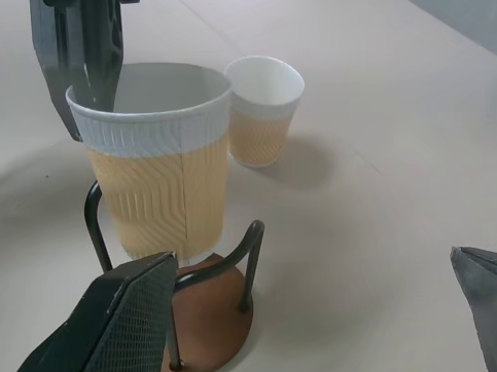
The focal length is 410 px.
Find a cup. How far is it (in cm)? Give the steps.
Position in the image: (267, 87)
Endpoints: (263, 57), (269, 163)
Apparent size = sqrt((269 - 263)^2 + (163 - 57)^2) = 106 px
Real size: about 10.2 cm
Distance from the camera = focal length * real size / apparent size = 410 * 10.2 / 106 = 39.5 cm
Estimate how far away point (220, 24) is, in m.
0.57
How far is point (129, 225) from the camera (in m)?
0.19
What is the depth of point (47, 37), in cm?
14.9
